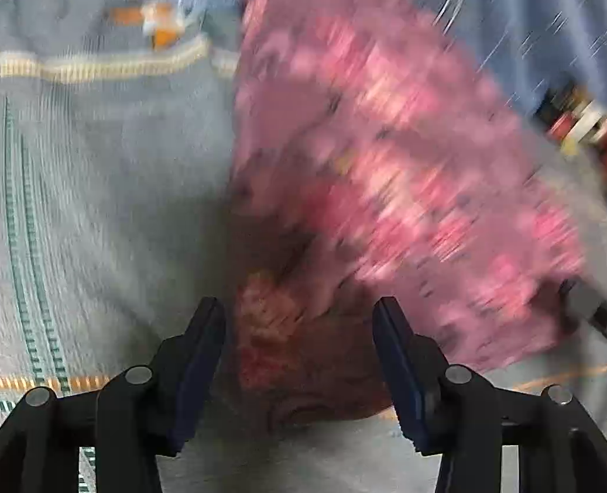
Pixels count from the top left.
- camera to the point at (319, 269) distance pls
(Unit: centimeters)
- 12.7 cm
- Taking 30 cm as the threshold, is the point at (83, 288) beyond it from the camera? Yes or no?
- no
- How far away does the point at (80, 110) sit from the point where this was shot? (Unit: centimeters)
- 15.0 cm
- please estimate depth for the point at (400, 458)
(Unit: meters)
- 0.138 m
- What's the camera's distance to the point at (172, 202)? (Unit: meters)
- 0.152 m
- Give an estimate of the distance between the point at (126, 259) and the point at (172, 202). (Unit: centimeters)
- 3.3 cm
